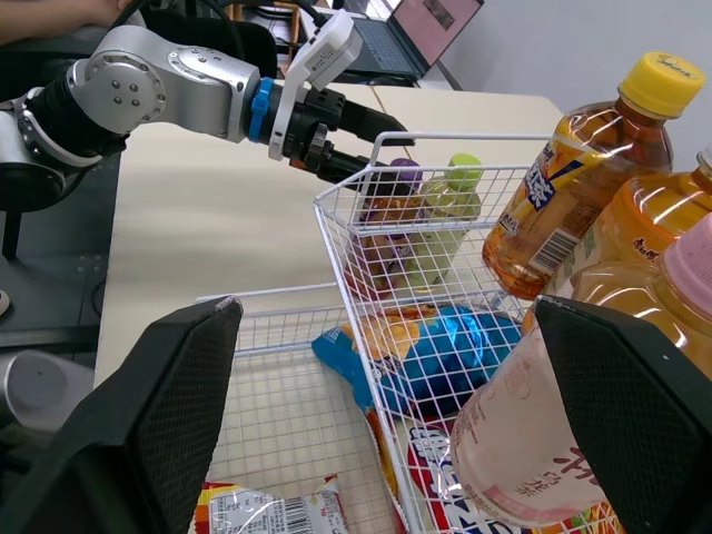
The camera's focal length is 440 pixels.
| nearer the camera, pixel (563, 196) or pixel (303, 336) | Pixel (563, 196). |
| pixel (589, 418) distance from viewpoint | 8.3 cm. |
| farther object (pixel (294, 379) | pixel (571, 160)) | Pixel (294, 379). |
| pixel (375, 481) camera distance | 34.3 cm. |
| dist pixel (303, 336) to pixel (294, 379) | 4.5 cm. |
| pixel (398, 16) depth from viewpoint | 119.0 cm. |
